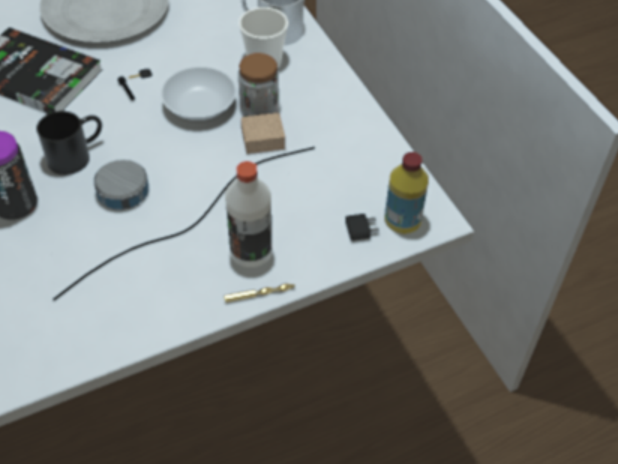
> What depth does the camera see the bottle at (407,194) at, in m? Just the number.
1.30
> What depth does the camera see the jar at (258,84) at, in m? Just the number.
1.46
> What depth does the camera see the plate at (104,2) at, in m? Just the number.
1.72
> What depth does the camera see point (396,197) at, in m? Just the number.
1.32
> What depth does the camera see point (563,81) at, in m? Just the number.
1.42
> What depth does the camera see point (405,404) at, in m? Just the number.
1.97
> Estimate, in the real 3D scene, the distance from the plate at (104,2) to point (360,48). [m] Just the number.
0.67
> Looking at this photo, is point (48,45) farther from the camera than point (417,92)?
No.
